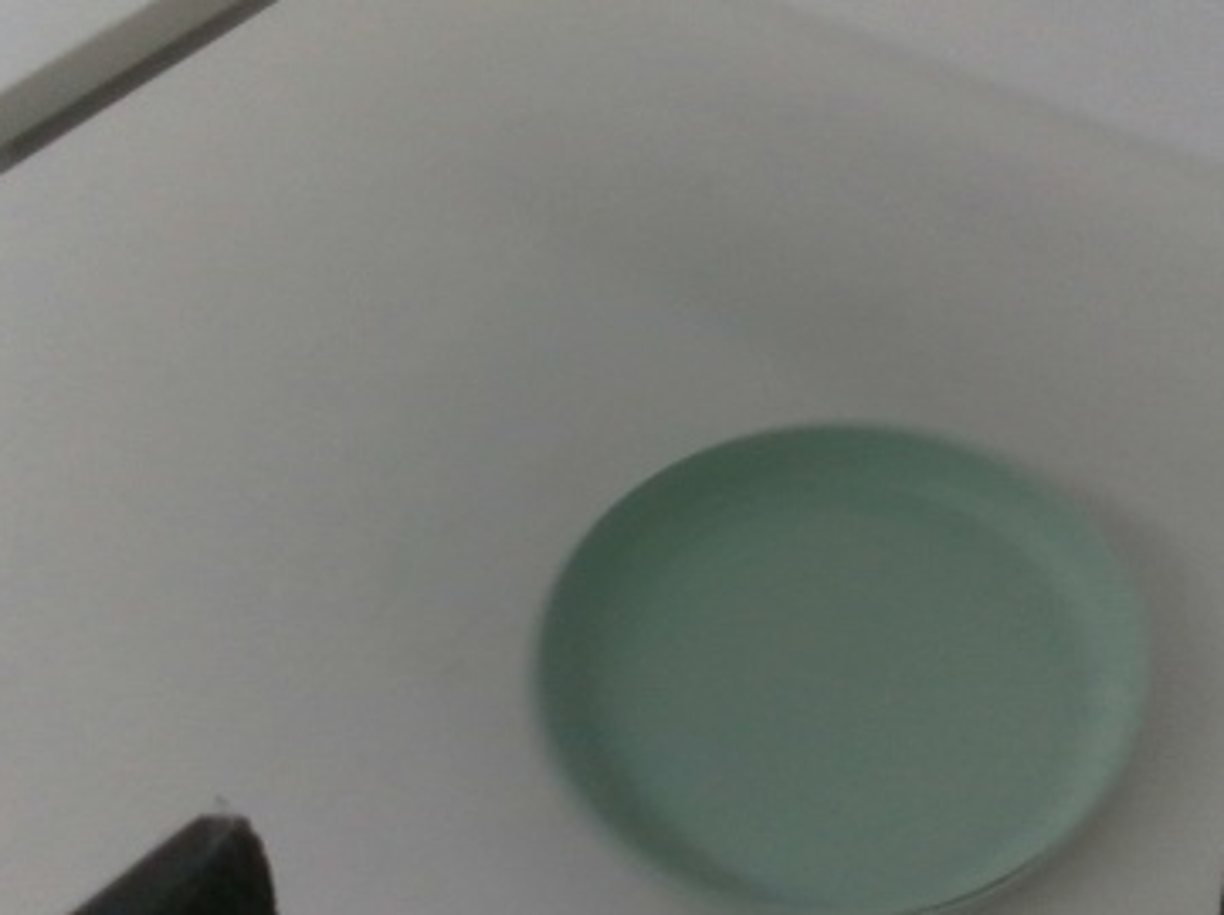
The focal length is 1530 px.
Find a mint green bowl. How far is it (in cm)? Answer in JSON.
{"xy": [845, 672], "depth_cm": 48.8}
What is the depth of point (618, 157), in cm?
70.5
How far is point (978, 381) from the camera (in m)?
0.581
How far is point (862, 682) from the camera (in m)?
0.484
